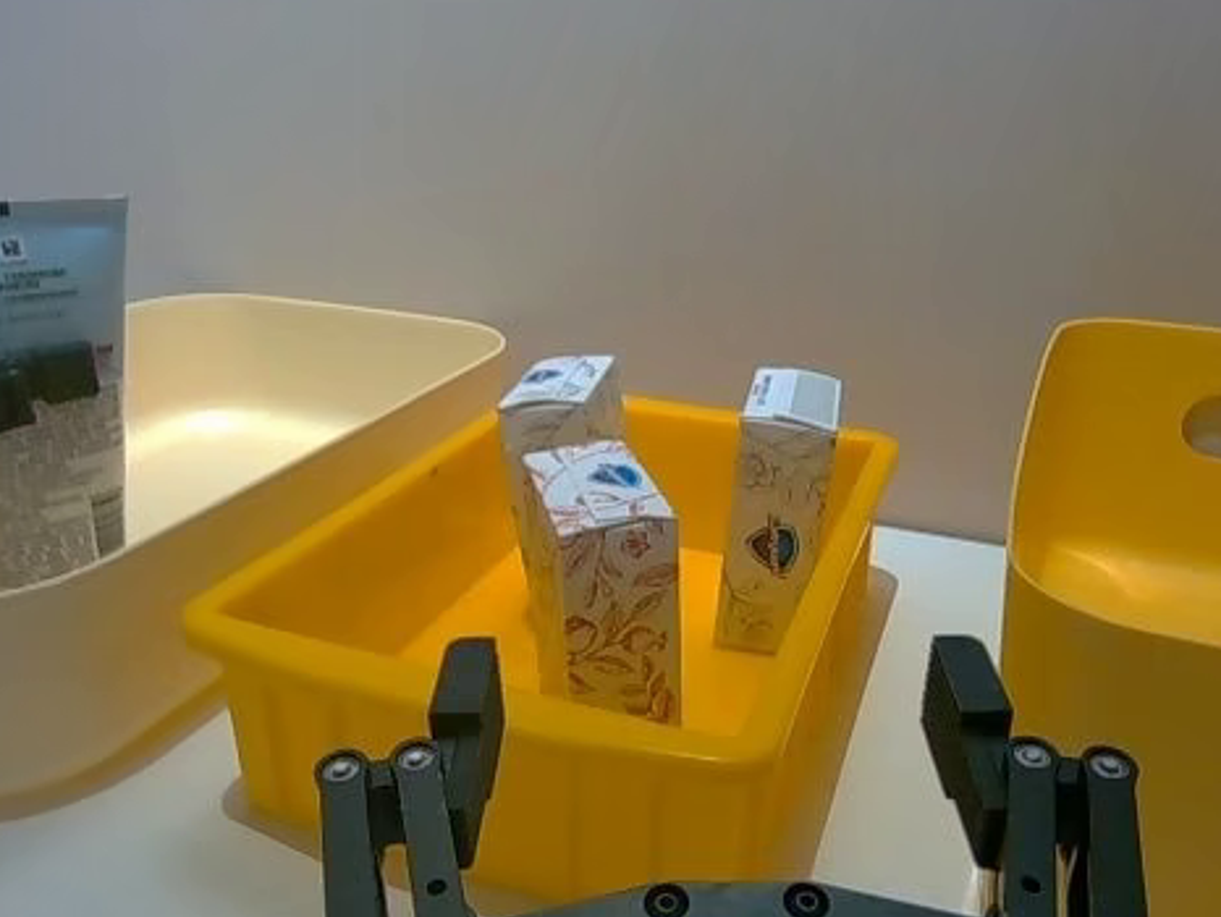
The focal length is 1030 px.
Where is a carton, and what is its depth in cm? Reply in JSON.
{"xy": [789, 423], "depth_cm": 37.1}
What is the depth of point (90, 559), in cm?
41.0
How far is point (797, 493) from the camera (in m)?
0.378
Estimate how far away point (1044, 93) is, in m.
0.441
